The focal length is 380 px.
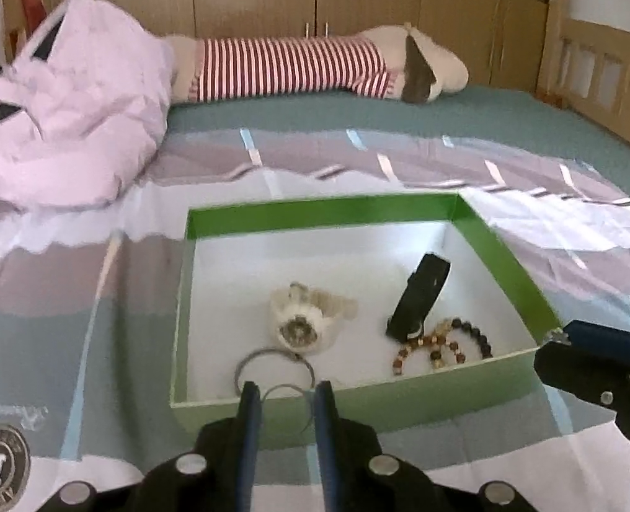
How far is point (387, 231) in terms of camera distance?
15.43 inches

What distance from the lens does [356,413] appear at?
217mm

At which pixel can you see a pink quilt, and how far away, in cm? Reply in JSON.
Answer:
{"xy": [69, 113], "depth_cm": 48.0}

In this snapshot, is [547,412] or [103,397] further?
[547,412]

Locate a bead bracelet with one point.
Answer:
(439, 345)

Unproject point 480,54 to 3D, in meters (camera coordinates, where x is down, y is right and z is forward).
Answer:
(-0.816, 0.667, 1.272)

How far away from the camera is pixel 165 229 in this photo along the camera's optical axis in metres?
0.431

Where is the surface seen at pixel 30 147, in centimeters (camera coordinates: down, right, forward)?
(-17.3, -40.8, 42.7)

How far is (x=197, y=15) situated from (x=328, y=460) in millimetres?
1235

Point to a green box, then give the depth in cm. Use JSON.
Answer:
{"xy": [420, 400], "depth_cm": 22.4}

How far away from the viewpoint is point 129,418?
234 millimetres

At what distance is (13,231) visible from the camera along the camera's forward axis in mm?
431

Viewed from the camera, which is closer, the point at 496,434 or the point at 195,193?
the point at 496,434

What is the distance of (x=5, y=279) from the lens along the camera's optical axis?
1.123 ft

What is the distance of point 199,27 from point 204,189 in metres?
0.801

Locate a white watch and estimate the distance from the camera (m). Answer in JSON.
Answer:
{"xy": [306, 317], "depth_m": 0.281}

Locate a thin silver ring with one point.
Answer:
(285, 392)

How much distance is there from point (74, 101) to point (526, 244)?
66.6 centimetres

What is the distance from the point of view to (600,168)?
2.461 feet

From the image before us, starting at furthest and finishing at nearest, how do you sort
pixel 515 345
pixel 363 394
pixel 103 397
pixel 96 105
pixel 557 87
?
pixel 557 87 → pixel 96 105 → pixel 515 345 → pixel 103 397 → pixel 363 394

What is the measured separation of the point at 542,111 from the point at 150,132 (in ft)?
4.296

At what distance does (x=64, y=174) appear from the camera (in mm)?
431

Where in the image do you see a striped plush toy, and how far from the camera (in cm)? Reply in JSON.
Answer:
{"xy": [304, 66], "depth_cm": 93.0}
